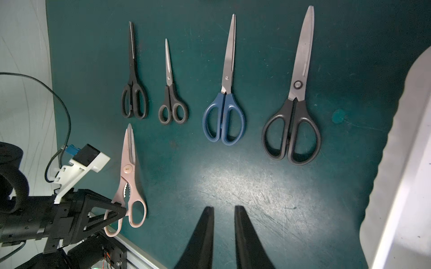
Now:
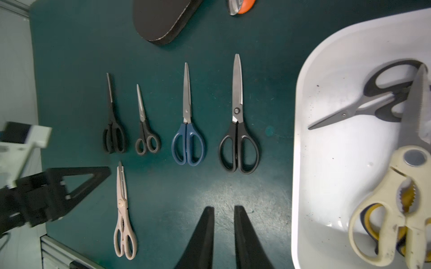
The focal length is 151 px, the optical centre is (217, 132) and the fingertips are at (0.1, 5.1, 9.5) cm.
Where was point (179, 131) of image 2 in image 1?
[214, 102]
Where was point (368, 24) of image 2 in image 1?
out of view
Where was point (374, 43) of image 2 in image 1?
out of view
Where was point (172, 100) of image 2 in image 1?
[209, 63]
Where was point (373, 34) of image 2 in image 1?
out of view
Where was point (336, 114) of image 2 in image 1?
out of view
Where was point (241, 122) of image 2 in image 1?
[301, 100]
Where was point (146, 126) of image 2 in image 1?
[173, 91]
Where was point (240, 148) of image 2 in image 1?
[294, 133]
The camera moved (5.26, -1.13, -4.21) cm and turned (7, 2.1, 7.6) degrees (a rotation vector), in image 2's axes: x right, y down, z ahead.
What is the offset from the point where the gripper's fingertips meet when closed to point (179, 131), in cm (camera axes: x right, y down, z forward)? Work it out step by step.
Match in image 1: (214, 102)
Lens distortion: small
With the camera's turn undone = (214, 102) rotated by (-7, -2.1, -7.6) degrees = (206, 122)
Parallax in x = 206 - 179 = 27 px
Pixels from centre = 206 - 217 = -11 px
Depth = (focal length * move right - pixels from centre * move ahead) / parallax = (151 * 5.26 - (-11) * (-4.21)) / 27 = (794.26 - 46.31) / 27 = 747.95 / 27 = 27.7 cm
Right of the camera = (x - centre x) * depth / focal length = (179 - 217) * 27.7 / 151 = -7.0 cm
Down from the camera = (y - centre y) * depth / focal length = (131 - 132) * 27.7 / 151 = -0.2 cm
Offset = (right, down, depth) - fingertips = (-7.0, -0.2, 27.7) - (0.1, 5.1, 9.5) = (-7.1, -5.3, 18.2) cm
Would the fingertips close on that exact spot? no
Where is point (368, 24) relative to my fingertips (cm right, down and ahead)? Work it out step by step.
Match in image 1: out of view, so can't triangulate
Estimated depth ~ 12.6 cm
Right of the camera ~ 12.7 cm
Down from the camera ~ -8.5 cm
Offset = (right, down, depth) - fingertips = (12.7, -8.5, 12.6) - (0.1, 5.1, 9.5) = (12.6, -13.6, 3.1) cm
Would the fingertips close on that exact spot? no
